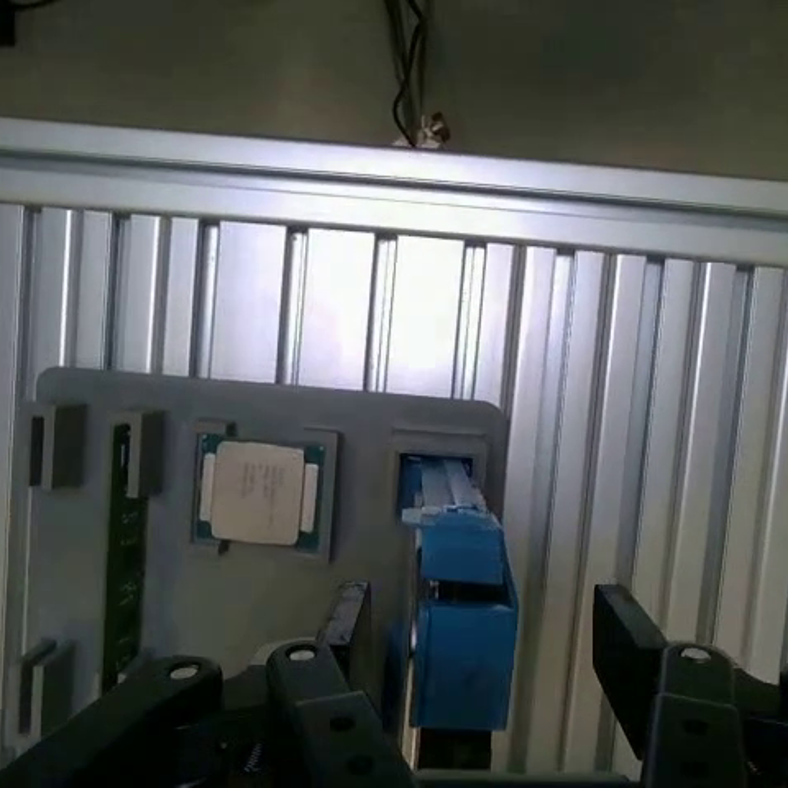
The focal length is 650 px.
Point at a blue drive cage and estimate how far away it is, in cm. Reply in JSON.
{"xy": [465, 611], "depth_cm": 12.9}
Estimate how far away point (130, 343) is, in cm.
28.5
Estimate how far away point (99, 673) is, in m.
0.259
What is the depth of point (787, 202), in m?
0.279
